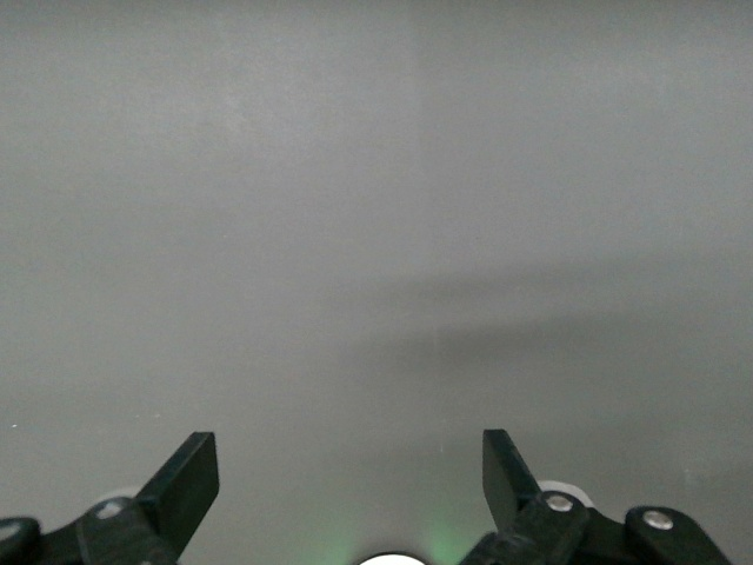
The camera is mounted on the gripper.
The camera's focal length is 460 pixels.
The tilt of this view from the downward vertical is 13 degrees.
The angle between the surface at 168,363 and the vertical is 90 degrees.
